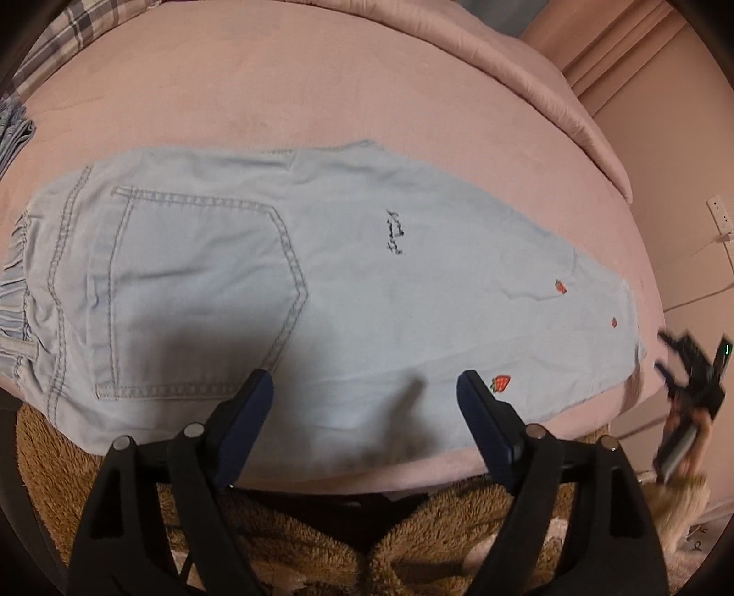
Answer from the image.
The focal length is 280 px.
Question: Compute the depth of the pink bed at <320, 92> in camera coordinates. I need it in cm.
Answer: 22.0

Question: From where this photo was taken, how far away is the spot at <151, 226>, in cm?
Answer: 11.0

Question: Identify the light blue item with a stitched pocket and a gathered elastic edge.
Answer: It is a pair of denim pants, folded lengthwise.

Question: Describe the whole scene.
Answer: A pair of light blue denim pants lies folded lengthwise on a bed with pink bedding, with the gathered waist on the left. Two dark gripper jaws reach in from the bottom edge, and someone in fuzzy brown clothing is behind them. Another dark gripper device is held at the right, near a pale wall with an outlet.

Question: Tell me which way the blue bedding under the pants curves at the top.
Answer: The bedding under the pants is pink, not blue, and its top edge curves down toward the right.

